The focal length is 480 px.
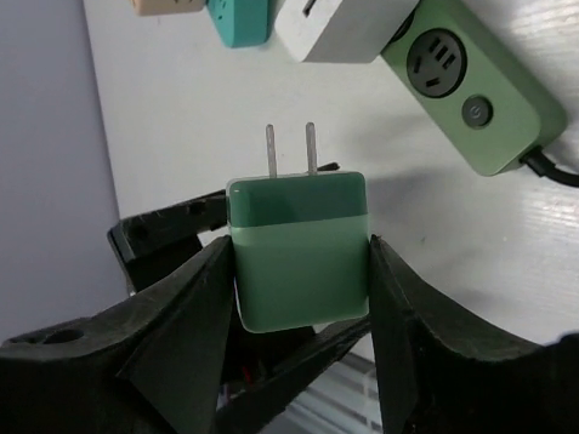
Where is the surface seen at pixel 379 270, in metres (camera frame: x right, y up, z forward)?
(0.022, -0.013, 0.118)

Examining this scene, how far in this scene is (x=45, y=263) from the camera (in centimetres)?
69.9

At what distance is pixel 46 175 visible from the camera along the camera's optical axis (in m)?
0.686

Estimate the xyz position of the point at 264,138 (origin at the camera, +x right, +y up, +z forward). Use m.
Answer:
(-0.022, 0.070, 0.426)

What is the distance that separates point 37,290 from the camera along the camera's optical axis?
696 mm

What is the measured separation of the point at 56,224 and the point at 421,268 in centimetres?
56.9

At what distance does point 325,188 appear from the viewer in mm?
137

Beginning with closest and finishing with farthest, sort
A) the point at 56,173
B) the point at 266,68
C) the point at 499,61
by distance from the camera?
the point at 499,61 → the point at 266,68 → the point at 56,173

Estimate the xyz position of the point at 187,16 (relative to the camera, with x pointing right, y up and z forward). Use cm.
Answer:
(-10.3, 20.4, 47.8)

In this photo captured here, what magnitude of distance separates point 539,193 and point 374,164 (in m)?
0.116

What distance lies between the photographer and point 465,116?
0.788ft

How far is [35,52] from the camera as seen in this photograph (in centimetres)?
65.9

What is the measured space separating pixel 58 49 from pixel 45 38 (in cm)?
2.1

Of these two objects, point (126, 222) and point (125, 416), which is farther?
point (126, 222)

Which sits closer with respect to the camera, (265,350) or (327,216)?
(327,216)

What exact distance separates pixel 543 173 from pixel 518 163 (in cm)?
1.5

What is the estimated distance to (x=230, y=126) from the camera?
18.26 inches

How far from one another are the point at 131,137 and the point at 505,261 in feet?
1.728

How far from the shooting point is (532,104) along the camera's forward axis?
0.215 metres

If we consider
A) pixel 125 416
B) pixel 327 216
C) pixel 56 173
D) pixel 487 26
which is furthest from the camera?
pixel 56 173

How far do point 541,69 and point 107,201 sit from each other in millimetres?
656

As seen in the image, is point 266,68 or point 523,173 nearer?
point 523,173

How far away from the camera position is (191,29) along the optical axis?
0.477m
